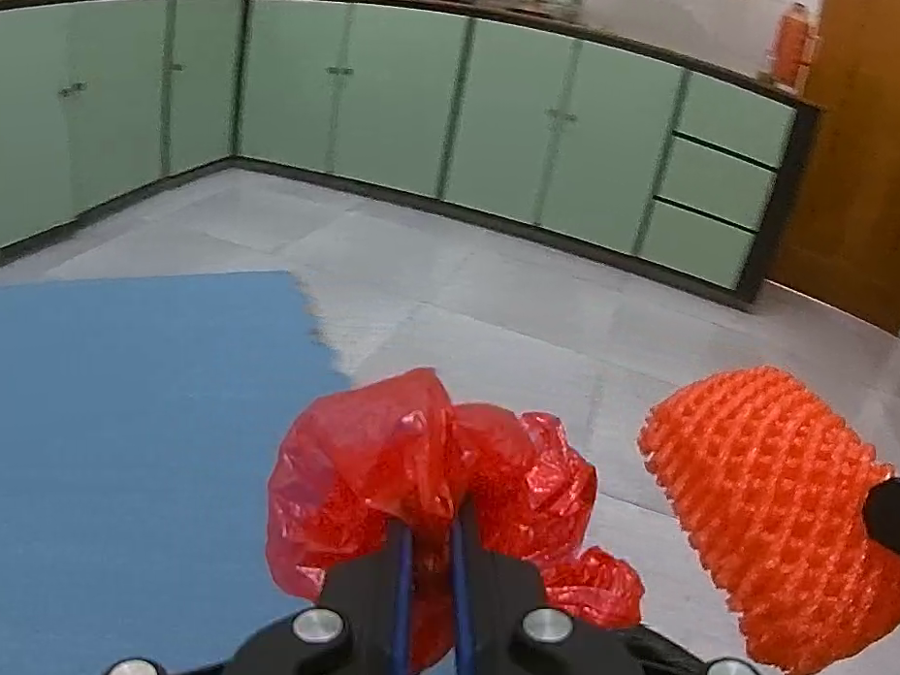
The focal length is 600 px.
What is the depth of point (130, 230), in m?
1.72
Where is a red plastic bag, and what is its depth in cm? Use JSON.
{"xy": [376, 452], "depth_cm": 10.8}
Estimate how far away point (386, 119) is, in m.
2.06
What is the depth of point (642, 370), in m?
1.45
